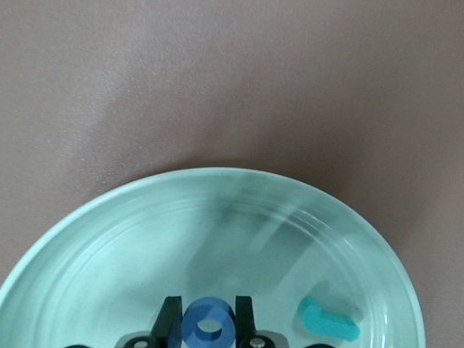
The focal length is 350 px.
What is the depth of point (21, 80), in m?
0.147
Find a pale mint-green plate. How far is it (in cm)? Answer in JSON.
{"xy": [224, 232], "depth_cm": 16.3}
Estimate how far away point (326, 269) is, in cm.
17.0
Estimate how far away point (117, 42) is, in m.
0.148
